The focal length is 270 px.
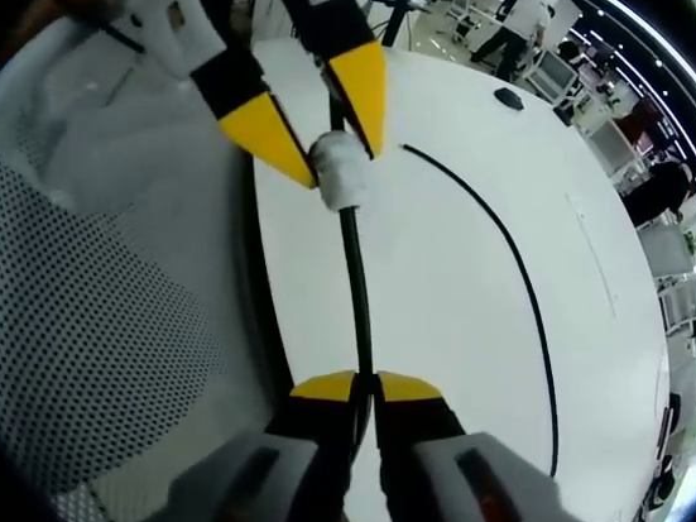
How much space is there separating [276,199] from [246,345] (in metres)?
0.14

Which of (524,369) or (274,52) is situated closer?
(524,369)

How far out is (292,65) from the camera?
348mm

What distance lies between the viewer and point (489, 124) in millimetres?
415

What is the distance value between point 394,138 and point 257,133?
0.910 feet

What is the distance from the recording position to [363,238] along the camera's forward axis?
0.813 ft

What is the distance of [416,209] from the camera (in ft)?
0.91

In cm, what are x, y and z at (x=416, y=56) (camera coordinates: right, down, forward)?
(15.0, -48.4, 47.9)

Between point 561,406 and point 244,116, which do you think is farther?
point 561,406

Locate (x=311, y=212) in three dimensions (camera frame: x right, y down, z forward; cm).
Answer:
(-3.5, -4.5, 24.6)

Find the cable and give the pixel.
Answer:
[355, 267]

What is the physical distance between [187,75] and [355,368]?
0.21 m

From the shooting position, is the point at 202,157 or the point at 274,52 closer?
the point at 202,157

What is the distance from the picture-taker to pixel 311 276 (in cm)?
22.2

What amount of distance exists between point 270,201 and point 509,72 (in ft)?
12.27

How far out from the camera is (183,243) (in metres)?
0.20

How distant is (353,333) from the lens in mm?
211

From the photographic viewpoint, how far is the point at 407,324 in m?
0.22
